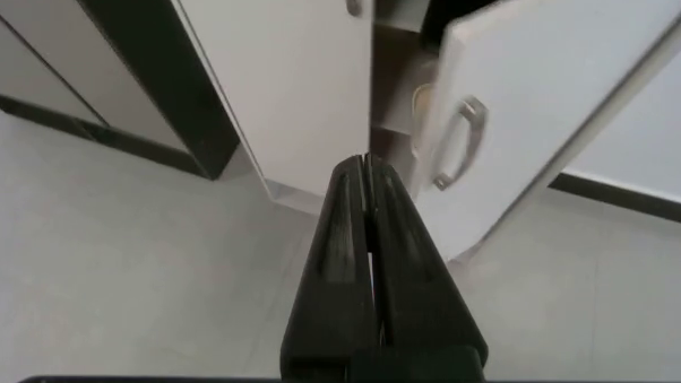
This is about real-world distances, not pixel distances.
How far is pixel 16,245 to pixel 9,194?
About 193 millimeters, straight-line.

How far is pixel 62,219 to pixel 215,237?
About 496 millimeters, straight-line.

How far is pixel 261,255 to pixel 126,259?
About 387 millimeters, straight-line.

Give me the range from the camera to pixel 16,245.
Estimated at 1076 millimeters.

Which of pixel 458,269 and pixel 9,194 is at the front, depth-wise?
Pixel 458,269 is the nearer one.

I'd like the distance from the camera to pixel 126,259.
I'd estimate 1015 millimeters.

